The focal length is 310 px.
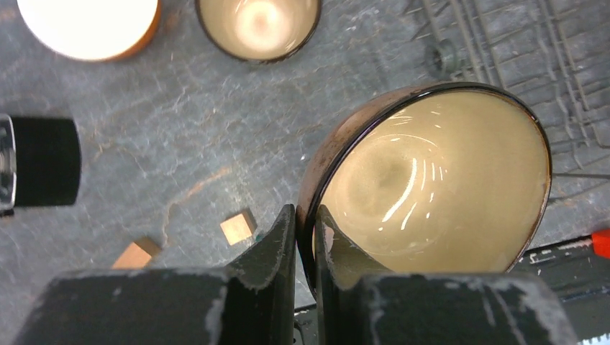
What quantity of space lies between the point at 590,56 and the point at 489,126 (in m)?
0.33

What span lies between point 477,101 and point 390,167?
60mm

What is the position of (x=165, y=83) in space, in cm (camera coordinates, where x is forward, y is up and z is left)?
(32.7, 9.5, 15.3)

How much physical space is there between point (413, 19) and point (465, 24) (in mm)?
60

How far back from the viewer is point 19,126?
0.26 m

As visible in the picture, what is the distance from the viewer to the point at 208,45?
0.33 meters

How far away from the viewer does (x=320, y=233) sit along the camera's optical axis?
4.20 inches

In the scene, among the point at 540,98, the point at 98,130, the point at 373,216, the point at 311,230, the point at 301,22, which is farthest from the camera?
the point at 540,98

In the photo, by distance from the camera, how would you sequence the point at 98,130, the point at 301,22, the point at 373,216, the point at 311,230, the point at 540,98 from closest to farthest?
the point at 311,230 → the point at 373,216 → the point at 301,22 → the point at 98,130 → the point at 540,98

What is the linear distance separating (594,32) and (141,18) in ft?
1.58

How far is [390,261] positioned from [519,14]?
13.45 inches

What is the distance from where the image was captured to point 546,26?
35.0 centimetres

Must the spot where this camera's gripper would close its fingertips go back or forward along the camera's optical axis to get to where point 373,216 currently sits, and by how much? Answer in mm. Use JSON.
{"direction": "forward", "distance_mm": 41}

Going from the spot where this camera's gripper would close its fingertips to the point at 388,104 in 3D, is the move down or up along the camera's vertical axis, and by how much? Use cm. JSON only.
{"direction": "up", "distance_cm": 4.5}

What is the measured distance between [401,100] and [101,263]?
35.3cm

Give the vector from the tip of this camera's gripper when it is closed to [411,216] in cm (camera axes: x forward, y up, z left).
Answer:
(4.2, -0.8, -6.5)

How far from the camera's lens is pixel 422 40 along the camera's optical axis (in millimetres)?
342

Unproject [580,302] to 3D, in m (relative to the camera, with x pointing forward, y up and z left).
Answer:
(0.358, -0.150, -0.315)

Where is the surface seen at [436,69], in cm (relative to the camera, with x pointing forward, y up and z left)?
(34.4, 11.6, -14.1)

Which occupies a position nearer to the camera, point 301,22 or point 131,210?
point 301,22

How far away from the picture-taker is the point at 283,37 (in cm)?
32.4

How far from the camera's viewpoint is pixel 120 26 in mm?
270

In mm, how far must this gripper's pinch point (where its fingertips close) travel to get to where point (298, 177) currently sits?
190

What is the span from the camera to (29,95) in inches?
12.55

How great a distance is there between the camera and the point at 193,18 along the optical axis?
12.88 inches

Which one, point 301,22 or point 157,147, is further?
point 157,147

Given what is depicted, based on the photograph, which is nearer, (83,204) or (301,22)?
(301,22)
